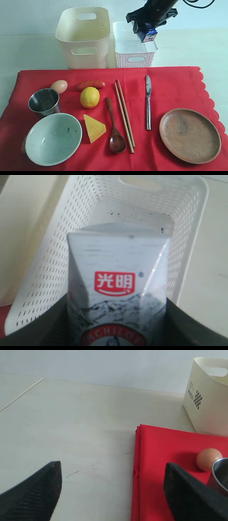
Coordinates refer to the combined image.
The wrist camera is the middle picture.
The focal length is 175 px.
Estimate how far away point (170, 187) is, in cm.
20.8
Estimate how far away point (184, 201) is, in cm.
21.2
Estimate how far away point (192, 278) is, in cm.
25.0
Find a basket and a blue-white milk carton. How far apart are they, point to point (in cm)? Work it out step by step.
Basket: pixel (106, 214), depth ≈ 27.4 cm
Blue-white milk carton: pixel (117, 292), depth ≈ 7.5 cm
Gap in the image plane ≈ 7.9 cm
Depth gap = 27.4 - 7.5 = 19.9 cm
Straight-line distance = √(gap in the image plane² + depth gap²) = √(7.9² + 19.9²) = 21.4 cm
